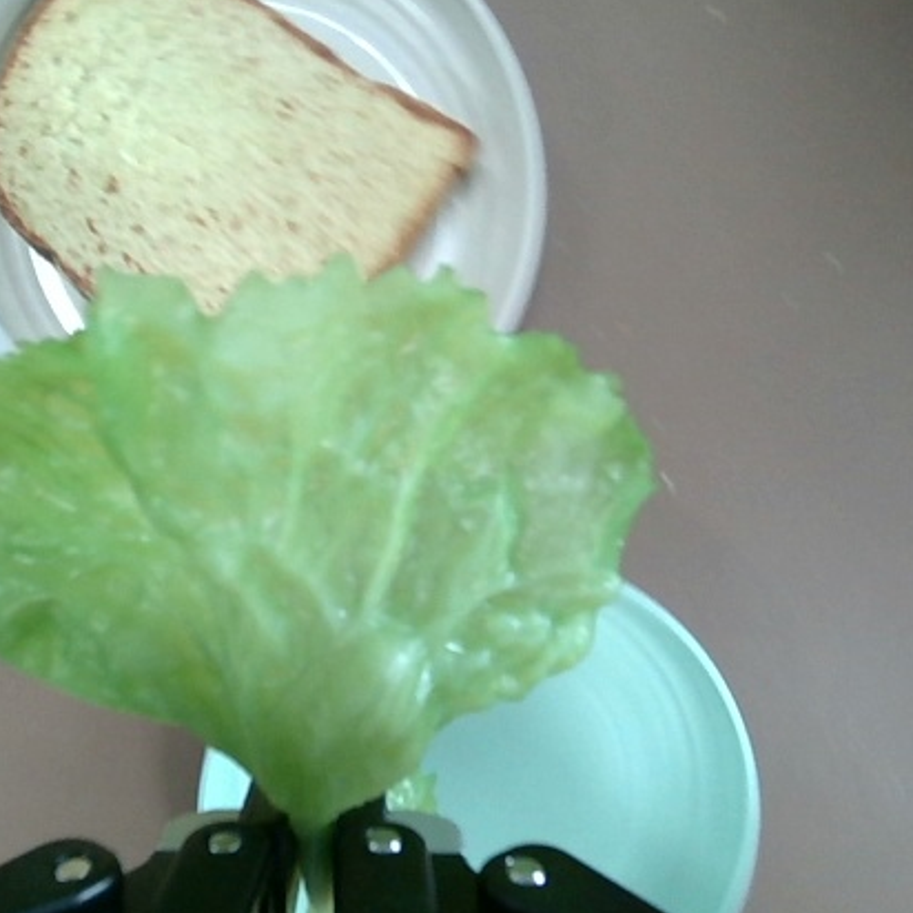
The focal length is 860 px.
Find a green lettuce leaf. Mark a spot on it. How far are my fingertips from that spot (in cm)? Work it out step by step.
Where the fingertips would meet: pixel (330, 781), depth ≈ 16.4 cm
Green lettuce leaf: pixel (300, 526), depth ≈ 12.1 cm
Forward = object depth − fingertip depth = 12.1 − 16.4 = -4.3 cm
Right of the fingertips ≈ -0.1 cm
Down from the fingertips ≈ -5.2 cm
Total distance = √(forward² + right² + down²) = √((-4.3)² + (-0.1)² + (-5.2)²) = 6.7 cm
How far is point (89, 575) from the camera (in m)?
0.119
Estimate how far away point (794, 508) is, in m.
0.325
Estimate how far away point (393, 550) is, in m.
0.124
